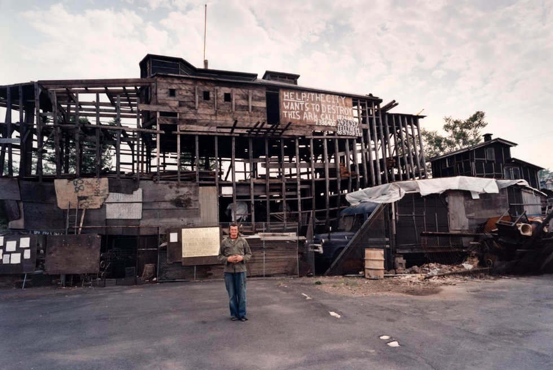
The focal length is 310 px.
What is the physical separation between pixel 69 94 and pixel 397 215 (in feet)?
57.6

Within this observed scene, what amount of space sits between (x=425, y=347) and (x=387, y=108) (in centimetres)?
1924

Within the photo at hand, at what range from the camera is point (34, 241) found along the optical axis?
11.5 meters

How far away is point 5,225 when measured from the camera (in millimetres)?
27359

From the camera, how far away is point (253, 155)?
26.2 metres

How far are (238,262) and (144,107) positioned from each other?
43.5 feet

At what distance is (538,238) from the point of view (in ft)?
37.9

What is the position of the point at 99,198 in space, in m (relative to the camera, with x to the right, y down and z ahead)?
(-8.06, 0.62, 14.12)

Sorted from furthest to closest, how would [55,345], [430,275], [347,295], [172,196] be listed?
[172,196] > [430,275] > [347,295] > [55,345]

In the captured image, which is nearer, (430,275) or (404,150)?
(430,275)

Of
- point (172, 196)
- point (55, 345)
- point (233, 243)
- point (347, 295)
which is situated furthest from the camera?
point (172, 196)

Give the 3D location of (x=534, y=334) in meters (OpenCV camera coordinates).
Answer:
(4.38, 2.53, 5.27)

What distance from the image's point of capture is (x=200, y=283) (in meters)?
11.6

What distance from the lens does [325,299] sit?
8.30 m

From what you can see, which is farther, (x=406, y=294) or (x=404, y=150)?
(x=404, y=150)

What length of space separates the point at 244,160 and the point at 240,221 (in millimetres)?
3644

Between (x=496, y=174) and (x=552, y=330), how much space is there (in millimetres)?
27881

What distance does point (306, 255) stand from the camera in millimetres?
12914

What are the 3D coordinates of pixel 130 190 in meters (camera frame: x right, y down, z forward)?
(-6.98, 0.24, 14.77)

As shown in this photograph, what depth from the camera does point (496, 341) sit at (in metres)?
4.93

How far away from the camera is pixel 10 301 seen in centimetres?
890

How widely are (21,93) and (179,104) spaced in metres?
7.23
